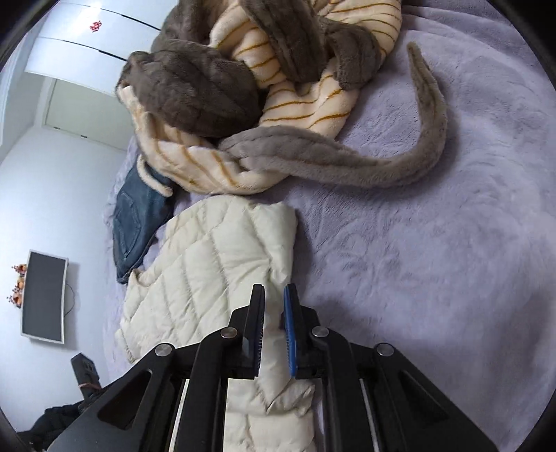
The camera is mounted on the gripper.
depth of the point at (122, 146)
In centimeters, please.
205.3 centimeters.

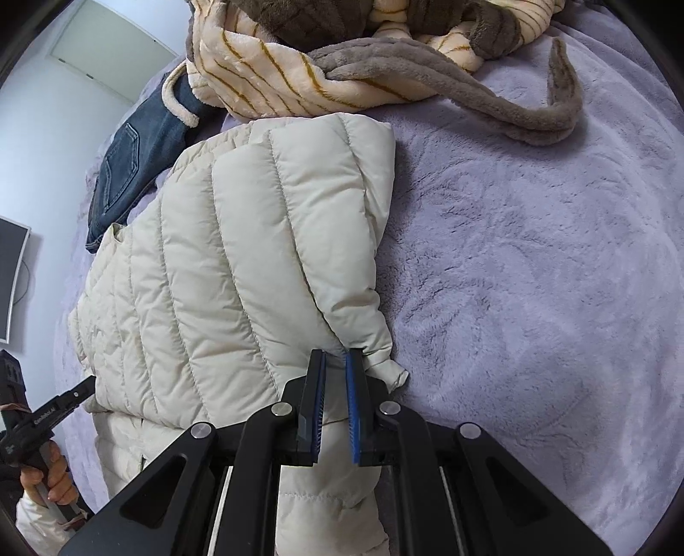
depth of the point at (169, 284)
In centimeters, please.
11.9 centimeters.

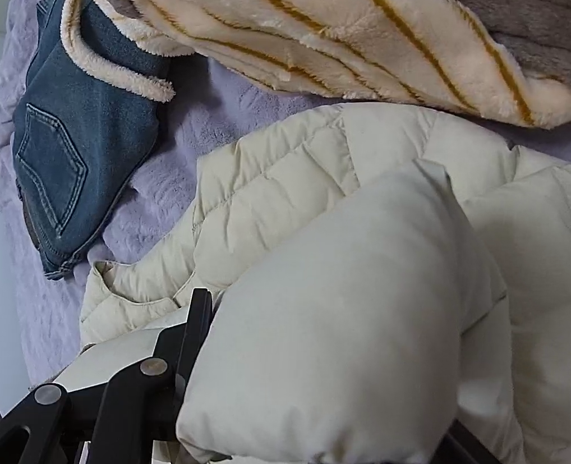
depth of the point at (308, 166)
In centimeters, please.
15.3 centimeters.

